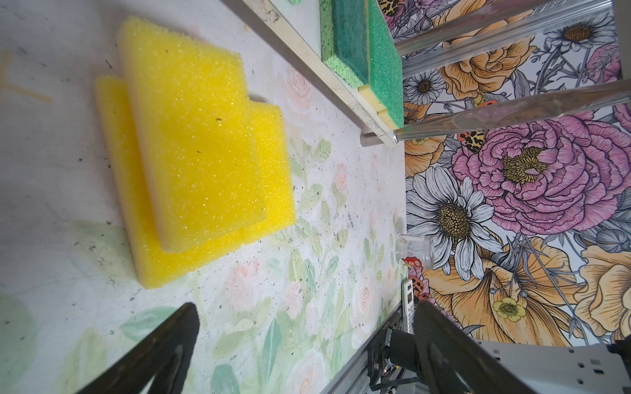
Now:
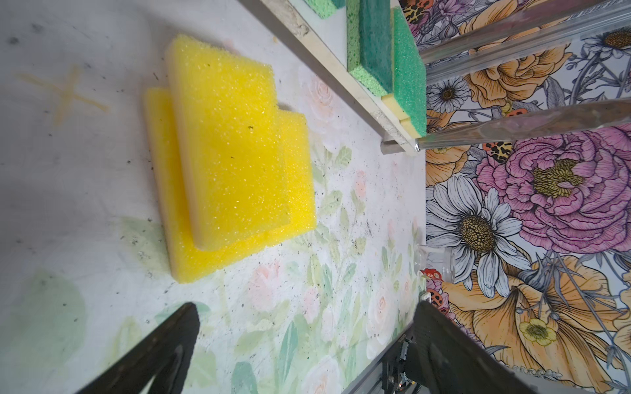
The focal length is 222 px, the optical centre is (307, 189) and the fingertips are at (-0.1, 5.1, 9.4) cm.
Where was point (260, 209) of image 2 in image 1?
[232, 206]
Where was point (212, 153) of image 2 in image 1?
[175, 148]
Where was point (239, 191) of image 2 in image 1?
[208, 187]
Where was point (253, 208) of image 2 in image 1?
[224, 205]
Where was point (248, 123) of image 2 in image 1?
[215, 115]
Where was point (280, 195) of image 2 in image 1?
[255, 190]
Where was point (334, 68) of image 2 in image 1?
[308, 58]
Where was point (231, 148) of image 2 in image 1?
[197, 142]
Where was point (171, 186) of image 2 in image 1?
[131, 185]
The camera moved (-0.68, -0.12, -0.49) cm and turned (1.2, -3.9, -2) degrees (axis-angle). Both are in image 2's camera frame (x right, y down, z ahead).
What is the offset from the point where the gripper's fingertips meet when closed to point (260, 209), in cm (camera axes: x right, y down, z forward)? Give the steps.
Same point in image 1: (232, 206)
Lens distortion: small
With the camera's turn undone = (232, 206) rotated by (-1.2, 3.9, 2) degrees = (248, 208)
Parallax in x = 248 - 260 = -12 px
Pixels from centre = 248 - 307 = -59 px
Depth = (focal length * move right - pixels from centre * move ahead) / parallax = (222 * (-0.68) - (-59) * (-0.49)) / (-12) = (-150.96 - 28.91) / (-12) = -179.87 / (-12) = 15.0 cm
Right of the camera ≈ -3.2 cm
Down from the camera ≈ 1.2 cm
Offset = (right, down, depth) - fingertips = (-3.2, 1.2, 15.0) - (-0.1, 5.1, 9.4) = (-3.1, -3.9, 5.6) cm
Would closing now pinch that exact spot? no
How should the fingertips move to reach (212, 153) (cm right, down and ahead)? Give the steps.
Same point in image 1: (175, 148)
Lens distortion: small
With the camera's turn undone = (175, 148) rotated by (-1.2, 3.9, 2) degrees = (196, 150)
Parallax in x = 196 - 212 = -16 px
Pixels from centre = 196 - 307 = -111 px
Depth = (focal length * move right - pixels from centre * move ahead) / parallax = (222 * (-0.68) - (-111) * (-0.49)) / (-16) = (-150.96 - 54.39) / (-16) = -205.35 / (-16) = 12.8 cm
Right of the camera ≈ -5.5 cm
Down from the camera ≈ -1.9 cm
Offset = (right, down, depth) - fingertips = (-5.5, -1.9, 12.8) - (-0.1, 5.1, 9.4) = (-5.4, -7.0, 3.4) cm
Would closing now pinch that exact spot? no
